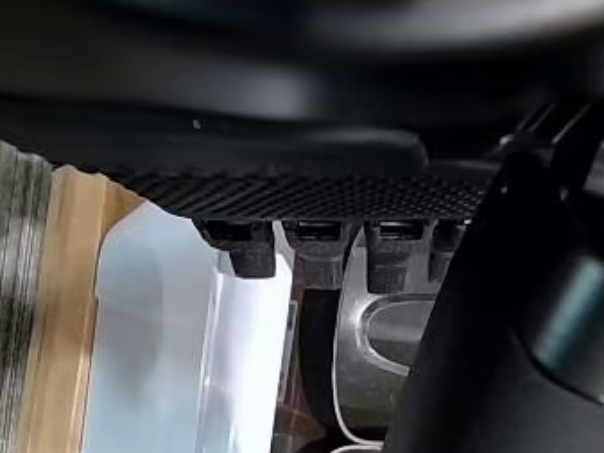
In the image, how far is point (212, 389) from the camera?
0.892 feet

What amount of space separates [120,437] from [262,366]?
0.696 ft

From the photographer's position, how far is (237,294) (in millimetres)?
273

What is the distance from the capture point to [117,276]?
18.29 inches

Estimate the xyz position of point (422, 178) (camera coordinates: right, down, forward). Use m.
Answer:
(0.017, -0.007, 0.077)

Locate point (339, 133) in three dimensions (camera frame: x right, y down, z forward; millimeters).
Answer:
(4, -10, 63)

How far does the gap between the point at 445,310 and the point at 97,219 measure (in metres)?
0.497

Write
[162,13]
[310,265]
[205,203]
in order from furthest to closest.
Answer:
[310,265] → [205,203] → [162,13]

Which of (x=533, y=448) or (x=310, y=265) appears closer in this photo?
(x=533, y=448)

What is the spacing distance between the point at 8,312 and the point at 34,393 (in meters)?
0.092

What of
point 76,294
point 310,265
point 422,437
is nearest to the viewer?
point 422,437

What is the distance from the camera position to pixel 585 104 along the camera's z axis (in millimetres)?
58

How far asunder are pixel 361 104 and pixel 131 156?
32 millimetres

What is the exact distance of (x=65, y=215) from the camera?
60.0 centimetres

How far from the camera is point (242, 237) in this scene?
0.455 feet

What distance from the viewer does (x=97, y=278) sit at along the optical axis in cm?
50.4

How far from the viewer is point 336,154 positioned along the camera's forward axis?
0.068 m

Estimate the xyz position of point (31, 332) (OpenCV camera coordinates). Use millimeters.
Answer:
(-296, 120, 625)

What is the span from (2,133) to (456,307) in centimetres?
6.0

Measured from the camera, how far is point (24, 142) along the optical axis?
0.239 feet

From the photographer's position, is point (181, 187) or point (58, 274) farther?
point (58, 274)

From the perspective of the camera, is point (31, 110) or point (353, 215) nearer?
point (31, 110)

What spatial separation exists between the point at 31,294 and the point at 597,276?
0.664m
